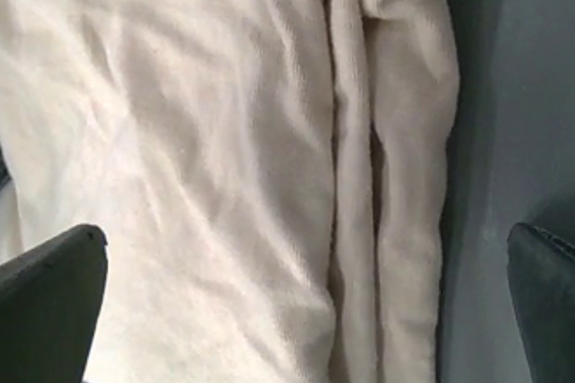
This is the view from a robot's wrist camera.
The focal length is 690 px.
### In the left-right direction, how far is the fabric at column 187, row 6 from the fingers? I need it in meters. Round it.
0.03 m left to line up with the fabric at column 187, row 6.

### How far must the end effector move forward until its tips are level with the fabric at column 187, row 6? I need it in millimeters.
About 53 mm.

